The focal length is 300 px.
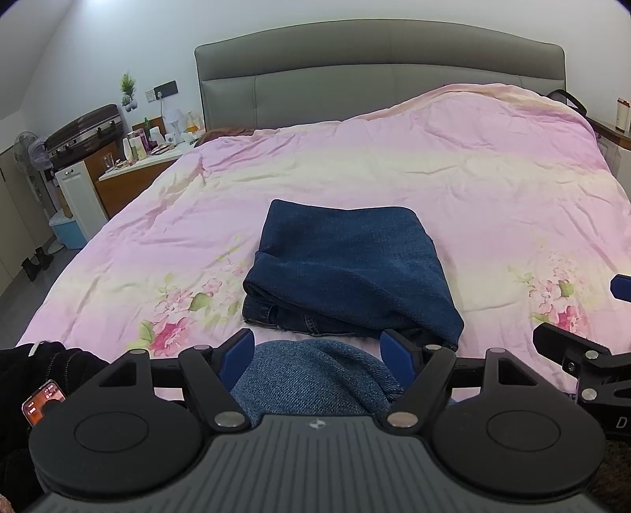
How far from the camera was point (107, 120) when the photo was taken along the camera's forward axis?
4.329ft

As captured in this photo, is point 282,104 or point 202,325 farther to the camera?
point 282,104

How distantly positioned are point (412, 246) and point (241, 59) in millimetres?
1270

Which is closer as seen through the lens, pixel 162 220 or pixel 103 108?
pixel 162 220

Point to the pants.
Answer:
(347,276)

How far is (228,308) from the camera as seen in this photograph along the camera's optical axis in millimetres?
398

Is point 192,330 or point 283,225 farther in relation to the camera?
point 283,225

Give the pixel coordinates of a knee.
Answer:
(315, 379)

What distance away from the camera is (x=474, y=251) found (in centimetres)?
43.9

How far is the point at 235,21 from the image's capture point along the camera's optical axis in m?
1.074

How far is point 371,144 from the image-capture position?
32.48 inches

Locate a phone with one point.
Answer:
(41, 404)

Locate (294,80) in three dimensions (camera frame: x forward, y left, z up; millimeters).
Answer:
(1119, 100, 815)

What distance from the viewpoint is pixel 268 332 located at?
0.362 m

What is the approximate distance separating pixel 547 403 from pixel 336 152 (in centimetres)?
83.1

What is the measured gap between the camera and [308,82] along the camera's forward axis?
3.650 ft

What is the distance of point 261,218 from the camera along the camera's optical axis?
58.3 cm

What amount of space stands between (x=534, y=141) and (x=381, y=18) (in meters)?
0.890

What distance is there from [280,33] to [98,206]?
1410 millimetres

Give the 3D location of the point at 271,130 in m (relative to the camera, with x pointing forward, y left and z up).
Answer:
(1.081, 0.183, 0.532)
